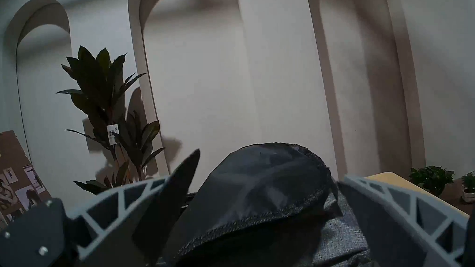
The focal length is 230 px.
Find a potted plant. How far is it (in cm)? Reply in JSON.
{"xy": [430, 178], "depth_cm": 152.8}
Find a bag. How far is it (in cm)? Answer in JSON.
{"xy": [267, 255], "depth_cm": 19.7}
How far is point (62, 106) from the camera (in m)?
1.635
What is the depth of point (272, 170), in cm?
29.8
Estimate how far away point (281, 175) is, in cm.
25.9
